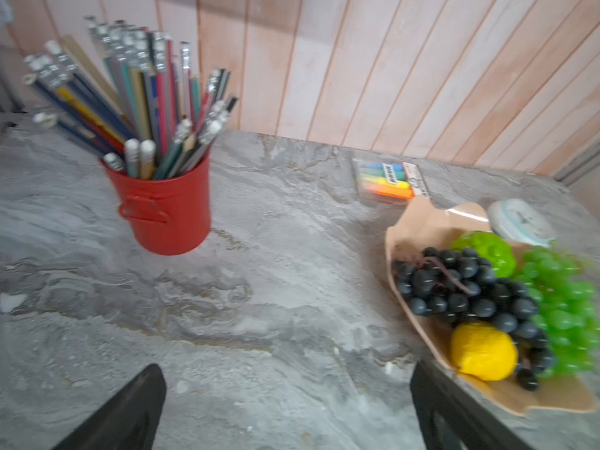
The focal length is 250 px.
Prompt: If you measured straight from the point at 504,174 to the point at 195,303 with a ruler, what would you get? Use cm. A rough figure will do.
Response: ~71cm

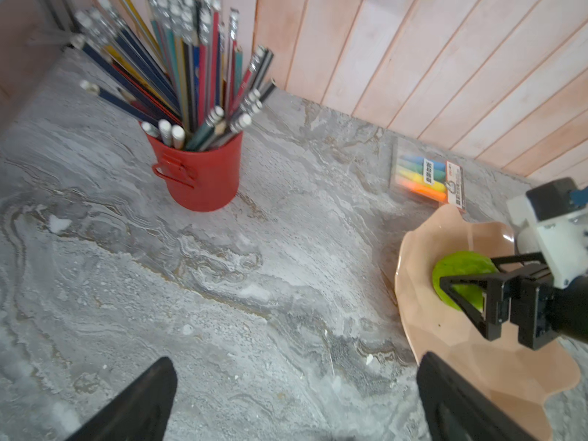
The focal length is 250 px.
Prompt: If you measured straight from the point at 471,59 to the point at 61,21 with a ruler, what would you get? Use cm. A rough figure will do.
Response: ~63cm

